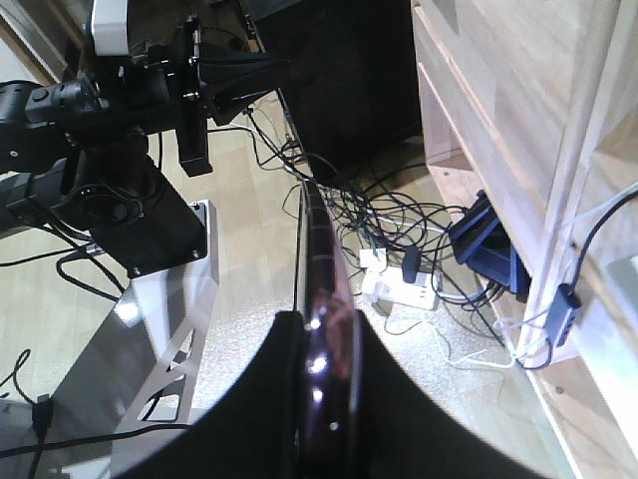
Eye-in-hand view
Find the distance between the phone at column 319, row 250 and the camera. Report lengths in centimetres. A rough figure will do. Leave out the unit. 11
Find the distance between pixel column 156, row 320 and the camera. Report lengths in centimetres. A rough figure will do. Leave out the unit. 48
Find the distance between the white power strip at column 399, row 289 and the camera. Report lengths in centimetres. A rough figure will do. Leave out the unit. 126
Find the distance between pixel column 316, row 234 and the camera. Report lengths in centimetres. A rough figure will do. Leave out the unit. 12
